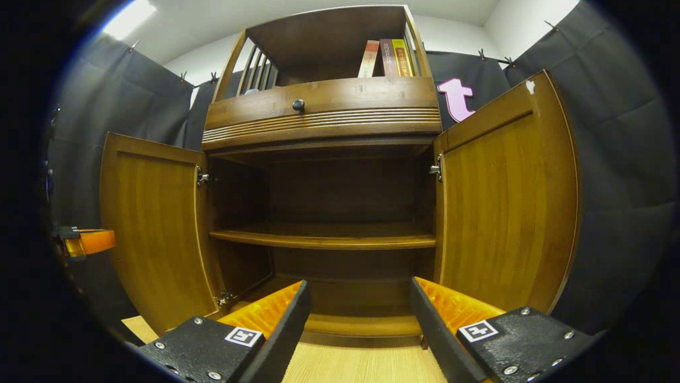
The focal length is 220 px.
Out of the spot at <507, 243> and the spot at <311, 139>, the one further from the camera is the spot at <311, 139>.
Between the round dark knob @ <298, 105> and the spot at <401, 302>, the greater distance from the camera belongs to the spot at <401, 302>.
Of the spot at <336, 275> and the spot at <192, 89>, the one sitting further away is the spot at <192, 89>.
